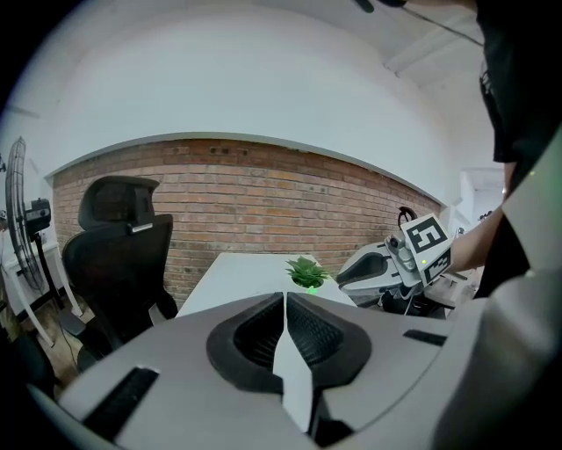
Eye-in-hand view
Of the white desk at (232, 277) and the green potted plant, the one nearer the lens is the green potted plant.
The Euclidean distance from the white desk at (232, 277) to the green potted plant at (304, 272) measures 34.9 centimeters.
